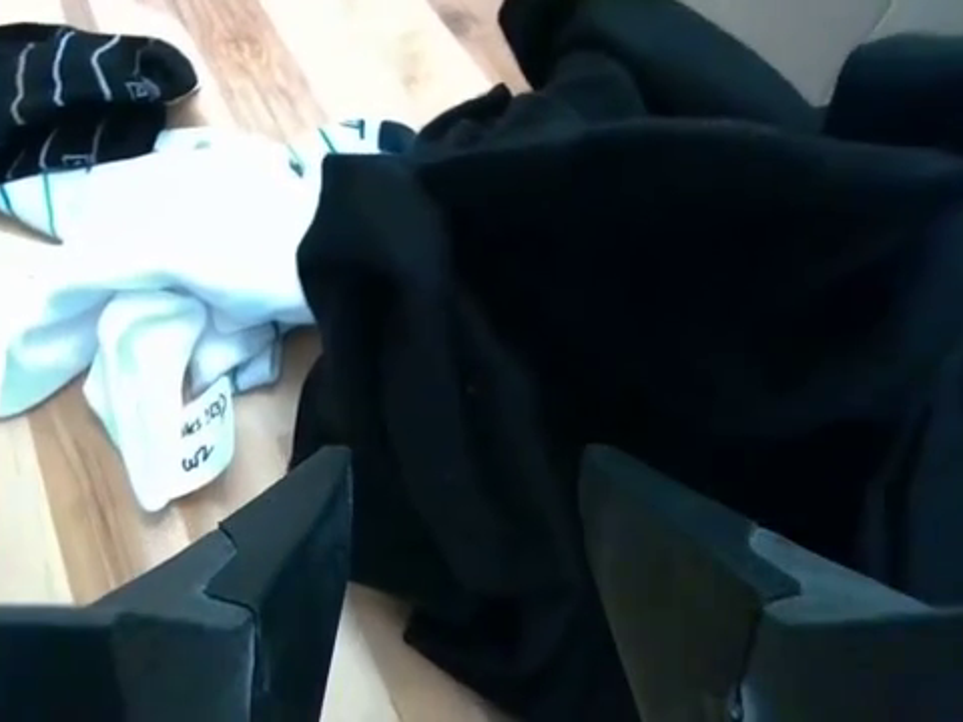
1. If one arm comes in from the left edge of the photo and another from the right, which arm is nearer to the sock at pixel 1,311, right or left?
left
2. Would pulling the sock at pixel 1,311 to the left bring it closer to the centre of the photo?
no
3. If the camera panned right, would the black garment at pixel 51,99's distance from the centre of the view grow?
yes
